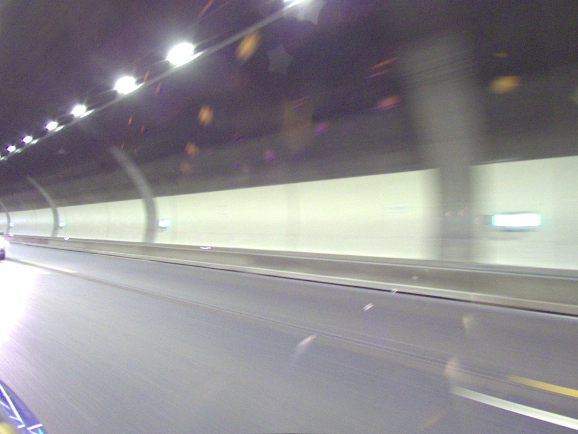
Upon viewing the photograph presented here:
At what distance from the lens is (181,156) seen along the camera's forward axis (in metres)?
19.8

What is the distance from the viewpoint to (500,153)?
10525 millimetres

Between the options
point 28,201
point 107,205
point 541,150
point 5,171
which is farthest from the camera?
point 28,201

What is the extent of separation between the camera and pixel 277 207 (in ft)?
55.4

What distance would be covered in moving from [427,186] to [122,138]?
17.6 meters

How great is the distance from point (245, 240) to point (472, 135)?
11.2 meters

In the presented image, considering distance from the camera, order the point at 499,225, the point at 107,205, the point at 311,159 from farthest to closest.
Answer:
the point at 107,205
the point at 311,159
the point at 499,225

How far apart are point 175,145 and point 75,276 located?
11121 millimetres

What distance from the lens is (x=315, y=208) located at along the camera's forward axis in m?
15.4

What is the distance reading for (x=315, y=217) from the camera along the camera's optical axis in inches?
607

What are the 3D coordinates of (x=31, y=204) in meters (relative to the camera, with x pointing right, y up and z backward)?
(-29.93, 1.37, -42.11)

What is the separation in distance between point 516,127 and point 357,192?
18.5ft

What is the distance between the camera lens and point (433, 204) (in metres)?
12.1

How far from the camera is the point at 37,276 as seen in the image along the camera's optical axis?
9722mm

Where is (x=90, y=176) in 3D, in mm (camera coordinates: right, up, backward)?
(-15524, 3055, -28277)

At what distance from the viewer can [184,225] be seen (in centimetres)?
2204

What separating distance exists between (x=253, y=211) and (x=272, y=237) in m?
1.85

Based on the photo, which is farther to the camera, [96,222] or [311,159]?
[96,222]

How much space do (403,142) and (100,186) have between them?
80.6 ft

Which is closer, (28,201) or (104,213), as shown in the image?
(104,213)

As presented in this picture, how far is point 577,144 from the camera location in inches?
369

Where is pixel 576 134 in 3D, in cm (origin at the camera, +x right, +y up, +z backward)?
(745, 207, -929)

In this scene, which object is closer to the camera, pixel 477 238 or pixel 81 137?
pixel 477 238
